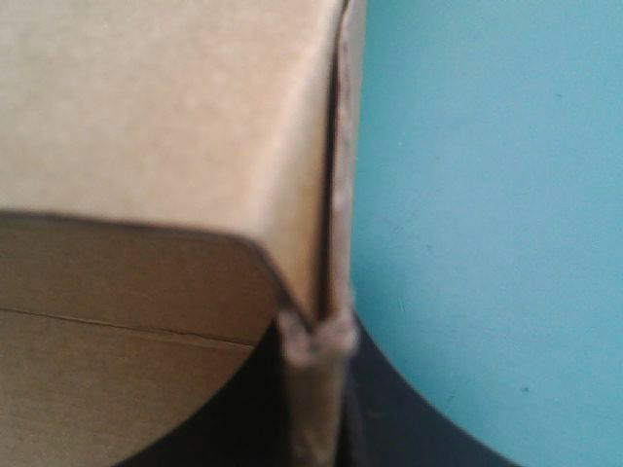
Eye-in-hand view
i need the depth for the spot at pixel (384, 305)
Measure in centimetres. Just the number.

28.0

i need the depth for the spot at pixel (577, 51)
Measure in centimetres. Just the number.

30.0

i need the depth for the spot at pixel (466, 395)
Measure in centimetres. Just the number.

25.8

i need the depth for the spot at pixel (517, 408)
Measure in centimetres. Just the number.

25.2

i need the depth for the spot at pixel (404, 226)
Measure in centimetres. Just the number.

29.1

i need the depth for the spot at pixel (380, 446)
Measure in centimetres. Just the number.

6.4

